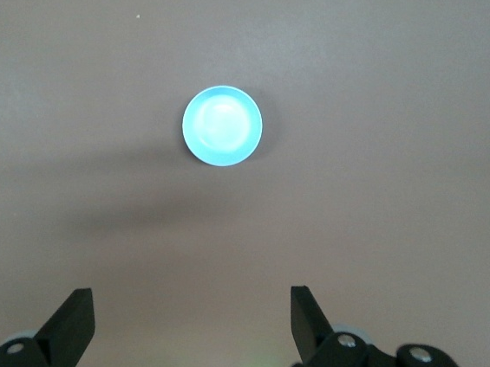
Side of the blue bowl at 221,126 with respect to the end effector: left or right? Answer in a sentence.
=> The blue bowl at 221,126 is positioned to the gripper's right.
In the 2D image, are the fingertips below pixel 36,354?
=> No.
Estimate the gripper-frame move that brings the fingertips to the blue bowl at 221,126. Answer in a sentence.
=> The hand-frame displacement from the fingertips to the blue bowl at 221,126 is 0.026 m to the right, 0.086 m up and 0.388 m forward.
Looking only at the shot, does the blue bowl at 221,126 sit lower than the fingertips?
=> No.
